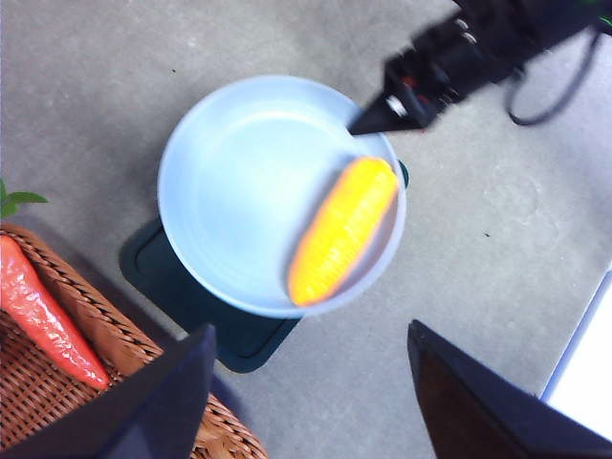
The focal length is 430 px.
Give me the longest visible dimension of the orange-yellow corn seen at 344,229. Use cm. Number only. 15
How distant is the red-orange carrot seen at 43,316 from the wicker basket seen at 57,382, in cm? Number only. 7
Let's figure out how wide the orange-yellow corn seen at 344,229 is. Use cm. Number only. 6
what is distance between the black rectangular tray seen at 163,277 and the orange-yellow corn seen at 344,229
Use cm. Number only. 17
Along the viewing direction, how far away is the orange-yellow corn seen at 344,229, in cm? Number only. 37
